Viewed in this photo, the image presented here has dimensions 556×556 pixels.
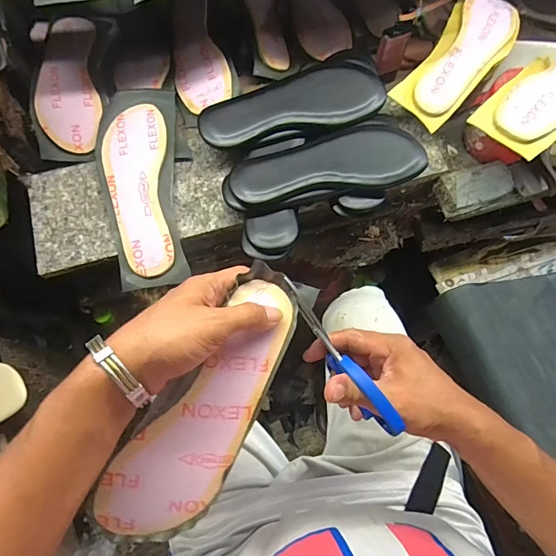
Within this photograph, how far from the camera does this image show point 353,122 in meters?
0.531

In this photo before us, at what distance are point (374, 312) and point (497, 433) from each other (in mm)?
275

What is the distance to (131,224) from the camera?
0.508m

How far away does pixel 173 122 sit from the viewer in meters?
0.549

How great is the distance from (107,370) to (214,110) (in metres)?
0.376

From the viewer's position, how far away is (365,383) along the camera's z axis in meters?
0.331

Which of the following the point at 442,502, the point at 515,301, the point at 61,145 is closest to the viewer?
the point at 442,502

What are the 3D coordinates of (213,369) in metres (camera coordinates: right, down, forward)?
(-0.055, 0.077, 0.332)

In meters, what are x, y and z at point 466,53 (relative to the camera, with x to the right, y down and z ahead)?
(0.251, -0.298, 0.523)

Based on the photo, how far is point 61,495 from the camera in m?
0.267

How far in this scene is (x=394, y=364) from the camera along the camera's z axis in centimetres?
35.4

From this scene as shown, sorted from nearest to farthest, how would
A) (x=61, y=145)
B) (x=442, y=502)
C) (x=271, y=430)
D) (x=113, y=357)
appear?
1. (x=113, y=357)
2. (x=442, y=502)
3. (x=61, y=145)
4. (x=271, y=430)

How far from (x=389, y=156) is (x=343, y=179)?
7.0 cm

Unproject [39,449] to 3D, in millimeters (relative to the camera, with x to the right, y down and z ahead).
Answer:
(-153, 111, 253)

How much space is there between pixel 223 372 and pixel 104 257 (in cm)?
27.7

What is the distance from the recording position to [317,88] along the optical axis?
529mm

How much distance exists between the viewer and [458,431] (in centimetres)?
32.9

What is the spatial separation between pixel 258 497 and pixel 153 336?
0.323 metres

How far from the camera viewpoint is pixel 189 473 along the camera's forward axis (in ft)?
1.082

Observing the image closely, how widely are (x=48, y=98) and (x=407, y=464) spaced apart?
696 millimetres

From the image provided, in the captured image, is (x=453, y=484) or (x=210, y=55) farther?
(x=210, y=55)

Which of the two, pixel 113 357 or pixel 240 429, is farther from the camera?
pixel 240 429
